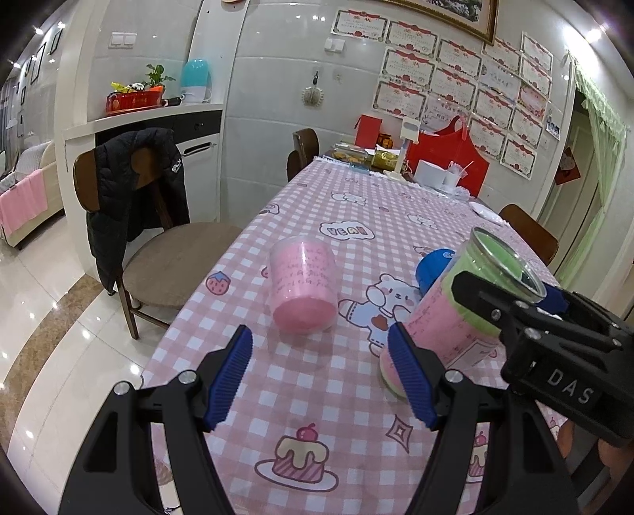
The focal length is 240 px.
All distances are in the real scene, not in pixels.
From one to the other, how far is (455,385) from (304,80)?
1408mm

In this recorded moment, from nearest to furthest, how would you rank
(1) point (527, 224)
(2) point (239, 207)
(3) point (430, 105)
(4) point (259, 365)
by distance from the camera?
(4) point (259, 365), (1) point (527, 224), (3) point (430, 105), (2) point (239, 207)

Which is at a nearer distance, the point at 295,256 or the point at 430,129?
the point at 295,256

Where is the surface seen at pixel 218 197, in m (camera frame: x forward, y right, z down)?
(1.471, -0.659, -0.444)

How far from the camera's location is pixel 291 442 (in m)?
0.133

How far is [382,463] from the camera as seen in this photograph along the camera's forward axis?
0.127 metres

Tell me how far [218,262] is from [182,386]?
0.215 m

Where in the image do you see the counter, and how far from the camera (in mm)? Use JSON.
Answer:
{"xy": [317, 396], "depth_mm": 167}

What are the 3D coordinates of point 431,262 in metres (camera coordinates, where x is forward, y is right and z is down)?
(0.268, 0.133, -0.003)

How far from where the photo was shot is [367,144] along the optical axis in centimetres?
104.4

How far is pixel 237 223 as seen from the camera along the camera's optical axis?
1587 millimetres

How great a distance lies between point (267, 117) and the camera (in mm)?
1175

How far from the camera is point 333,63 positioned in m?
0.953

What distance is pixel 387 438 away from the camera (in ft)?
0.473

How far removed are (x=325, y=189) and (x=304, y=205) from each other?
12.5 centimetres

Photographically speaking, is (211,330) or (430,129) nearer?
(211,330)

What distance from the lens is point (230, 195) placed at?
1.474 metres

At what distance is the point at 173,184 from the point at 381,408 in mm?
912
